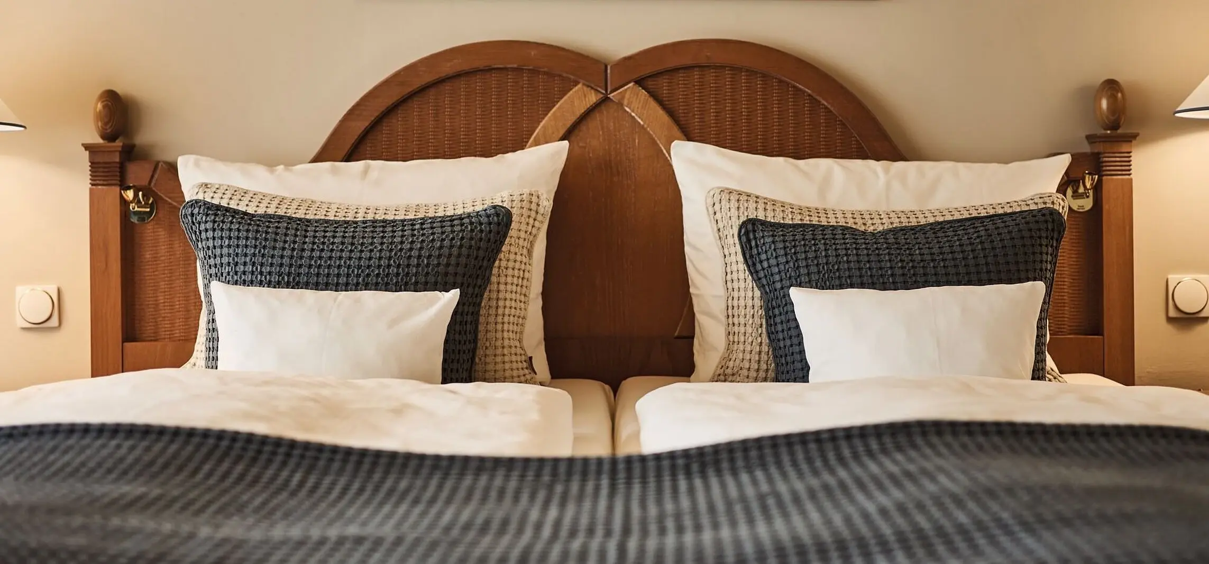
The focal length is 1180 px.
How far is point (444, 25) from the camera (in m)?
2.23
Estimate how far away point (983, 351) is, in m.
1.71
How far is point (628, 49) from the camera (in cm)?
223.1
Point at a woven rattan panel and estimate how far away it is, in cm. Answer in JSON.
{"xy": [751, 112], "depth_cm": 221.9}
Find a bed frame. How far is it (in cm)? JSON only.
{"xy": [593, 200], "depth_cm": 219.8}
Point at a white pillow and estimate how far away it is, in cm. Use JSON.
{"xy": [821, 192], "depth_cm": 205.9}
